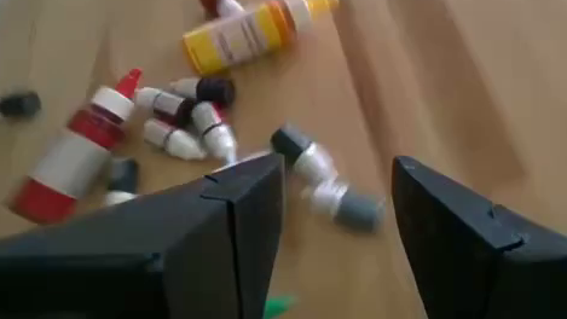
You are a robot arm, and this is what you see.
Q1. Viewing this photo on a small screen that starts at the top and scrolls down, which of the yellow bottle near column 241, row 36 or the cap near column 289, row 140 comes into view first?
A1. the yellow bottle

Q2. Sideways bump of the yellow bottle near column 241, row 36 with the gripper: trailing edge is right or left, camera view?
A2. right

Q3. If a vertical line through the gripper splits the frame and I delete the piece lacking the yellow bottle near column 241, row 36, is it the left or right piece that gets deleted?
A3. right

